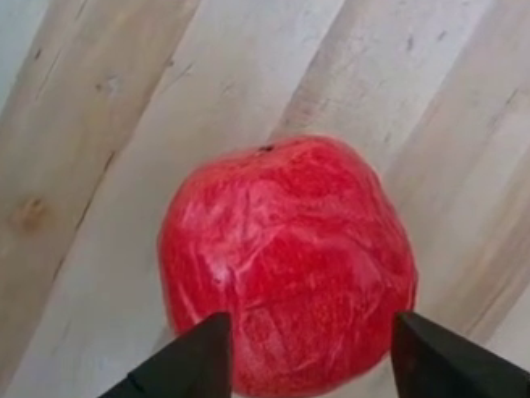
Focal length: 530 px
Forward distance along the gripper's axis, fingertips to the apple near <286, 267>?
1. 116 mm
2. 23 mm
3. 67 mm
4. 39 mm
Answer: 2
